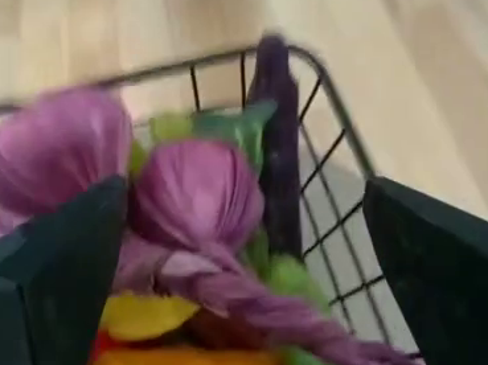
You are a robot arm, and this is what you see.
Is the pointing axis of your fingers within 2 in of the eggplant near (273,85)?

yes

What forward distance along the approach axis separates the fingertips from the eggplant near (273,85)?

about 0.103 m

